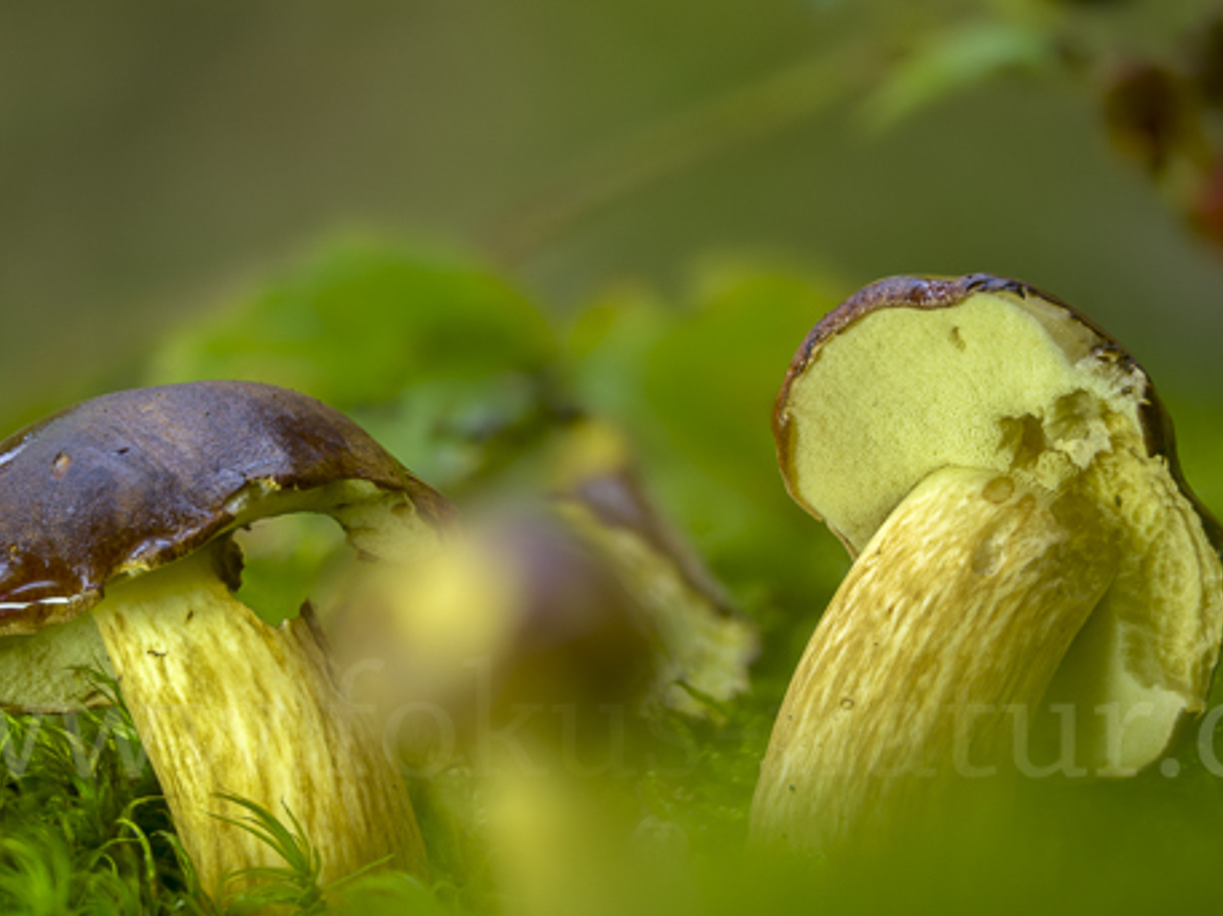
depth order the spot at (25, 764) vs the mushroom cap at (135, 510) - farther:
spot at (25, 764)
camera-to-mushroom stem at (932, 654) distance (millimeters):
209
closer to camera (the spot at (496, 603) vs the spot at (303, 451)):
spot at (303, 451)
